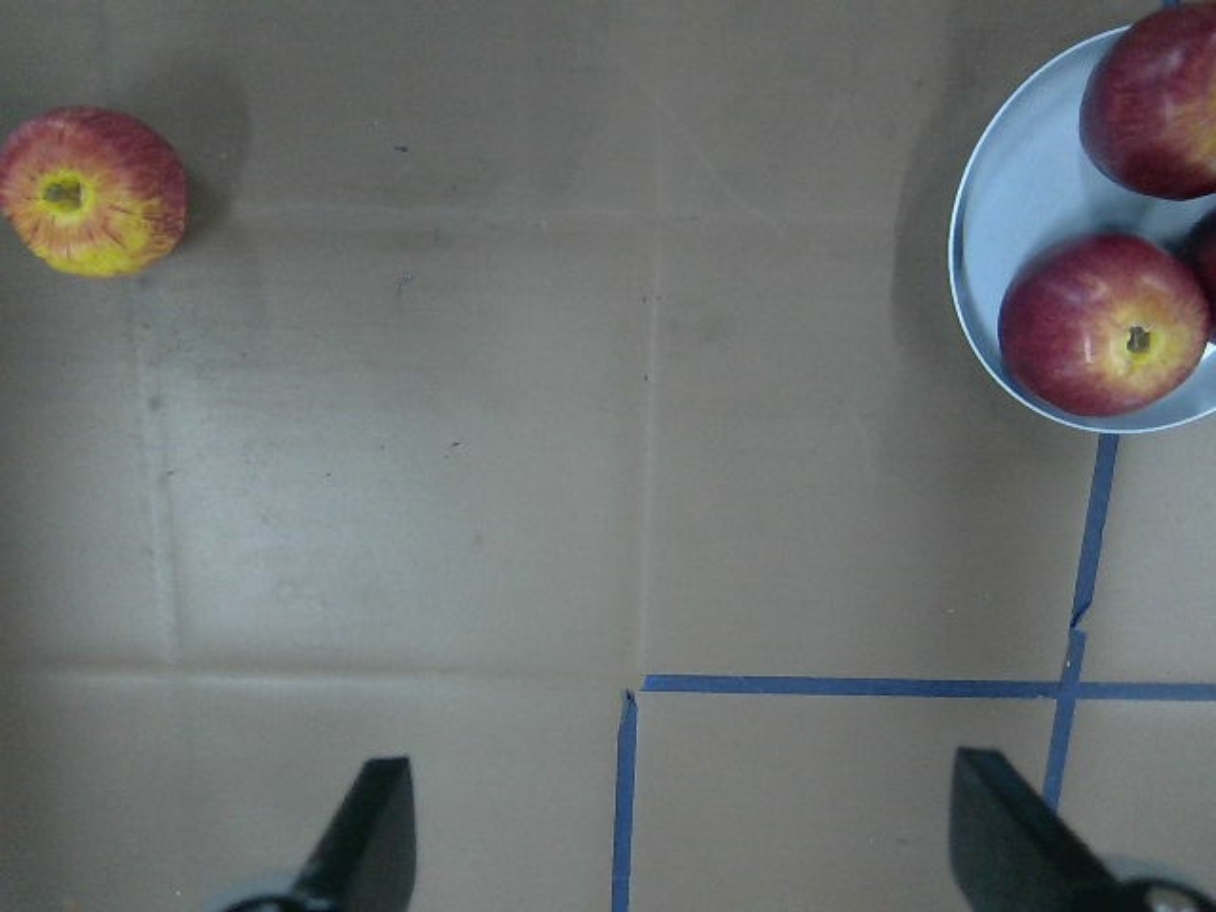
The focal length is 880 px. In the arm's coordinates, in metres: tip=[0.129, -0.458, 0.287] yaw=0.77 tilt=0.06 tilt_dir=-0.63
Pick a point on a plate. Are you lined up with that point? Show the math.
Plate: at (1032, 190)
Where the gripper would land: (634, 482)
Error right in the image ~ 0.188 m
Error up in the image ~ 0.135 m
Image right, in the arm's axes = (cos(yaw), sin(yaw)) = (cos(0.77), sin(0.77)) = (0.718, 0.696)
Image up, in the arm's axes = (-sin(yaw), cos(yaw)) = (-0.696, 0.718)
Move = error right * image right + error up * image up = 0.188 * (0.718, 0.696) + 0.135 * (-0.696, 0.718) = (0.041, 0.228) m
Target = tip + move = (0.129, -0.458) + (0.041, 0.228) = (0.170, -0.230) m
Length of the move = sqrt(0.041**2 + 0.228**2) = 0.232 m
Lined up (within 0.02 m)? 0.232 >= 0.02, so no
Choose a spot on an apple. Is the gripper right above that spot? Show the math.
Apple: at (90, 179)
Where the gripper would land: (634, 482)
Error right in the image ~ -0.216 m
Error up in the image ~ 0.143 m
Image right, in the arm's axes = (cos(yaw), sin(yaw)) = (cos(0.77), sin(0.77)) = (0.718, 0.696)
Image up, in the arm's axes = (-sin(yaw), cos(yaw)) = (-0.696, 0.718)
Move = error right * image right + error up * image up = -0.216 * (0.718, 0.696) + 0.143 * (-0.696, 0.718) = (-0.255, -0.048) m
Target = tip + move = (0.129, -0.458) + (-0.255, -0.048) = (-0.126, -0.506) m
Length of the move = sqrt((-0.255)**2 + (-0.048)**2) = 0.259 m
Lined up (within 0.02 m)? 0.259 >= 0.02, so no
